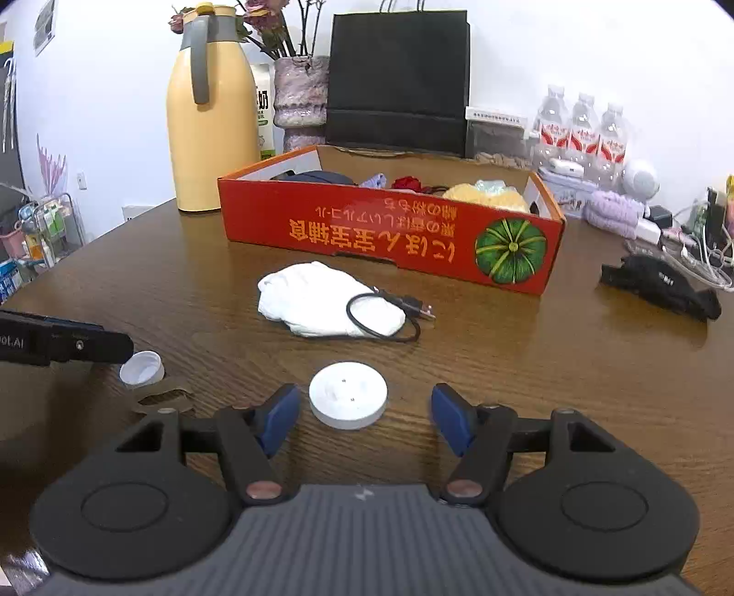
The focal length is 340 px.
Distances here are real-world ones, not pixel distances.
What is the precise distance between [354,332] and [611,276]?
0.273m

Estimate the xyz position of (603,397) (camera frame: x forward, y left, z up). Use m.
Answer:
(0.174, -0.149, -0.056)

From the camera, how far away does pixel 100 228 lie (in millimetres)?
1197

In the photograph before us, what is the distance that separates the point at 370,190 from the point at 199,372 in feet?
0.613

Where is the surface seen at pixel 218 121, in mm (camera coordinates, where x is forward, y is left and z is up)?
(371, 196, 246)

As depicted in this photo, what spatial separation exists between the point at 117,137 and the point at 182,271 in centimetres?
111.6

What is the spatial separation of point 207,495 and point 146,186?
49.74 inches

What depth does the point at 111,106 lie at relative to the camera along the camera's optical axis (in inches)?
32.35

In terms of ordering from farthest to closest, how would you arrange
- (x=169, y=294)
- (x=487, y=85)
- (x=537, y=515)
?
1. (x=487, y=85)
2. (x=169, y=294)
3. (x=537, y=515)

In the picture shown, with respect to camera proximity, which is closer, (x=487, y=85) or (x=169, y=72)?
(x=487, y=85)

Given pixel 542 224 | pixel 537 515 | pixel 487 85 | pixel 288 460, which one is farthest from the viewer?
pixel 487 85

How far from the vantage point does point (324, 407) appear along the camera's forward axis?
0.539 feet

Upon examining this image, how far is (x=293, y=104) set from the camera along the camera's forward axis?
0.552 meters

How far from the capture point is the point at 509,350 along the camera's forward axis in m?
0.212

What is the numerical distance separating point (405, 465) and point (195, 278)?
24.3 cm

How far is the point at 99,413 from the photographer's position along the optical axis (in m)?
0.155

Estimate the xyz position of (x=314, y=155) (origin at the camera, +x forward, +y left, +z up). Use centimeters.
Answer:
(48.1, 8.0, 23.3)

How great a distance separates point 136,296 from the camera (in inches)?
10.21

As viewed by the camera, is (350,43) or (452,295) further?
(350,43)

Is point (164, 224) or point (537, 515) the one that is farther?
point (164, 224)

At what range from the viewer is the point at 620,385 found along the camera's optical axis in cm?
18.1

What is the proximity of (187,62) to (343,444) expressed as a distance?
1.557 feet

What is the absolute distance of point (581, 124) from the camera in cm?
47.6
